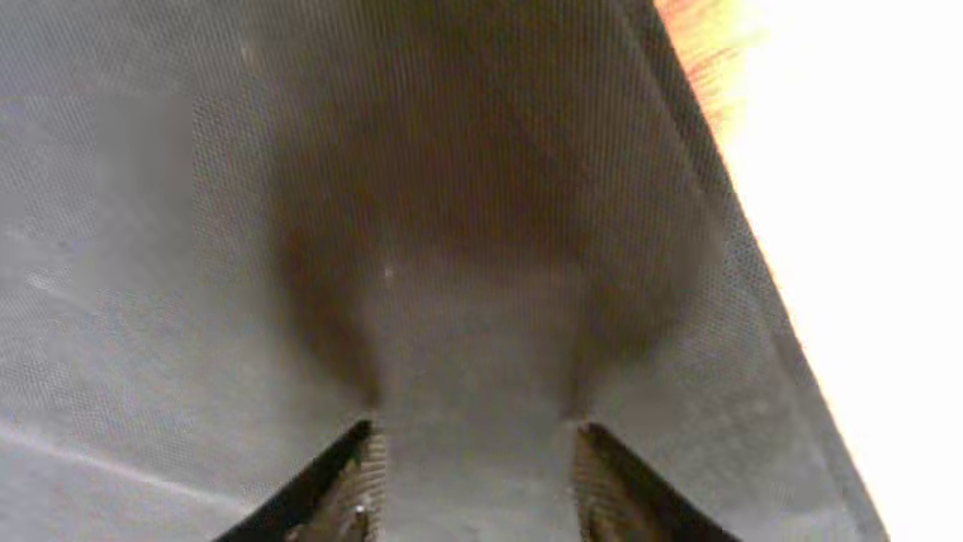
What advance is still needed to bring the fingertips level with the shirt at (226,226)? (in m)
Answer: 0.011 m.
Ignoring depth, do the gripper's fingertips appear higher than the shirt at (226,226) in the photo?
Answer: No.
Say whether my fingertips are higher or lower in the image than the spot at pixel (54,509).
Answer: Higher.
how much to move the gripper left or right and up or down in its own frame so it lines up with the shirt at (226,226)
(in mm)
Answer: 46 mm to the left; 41 mm up.
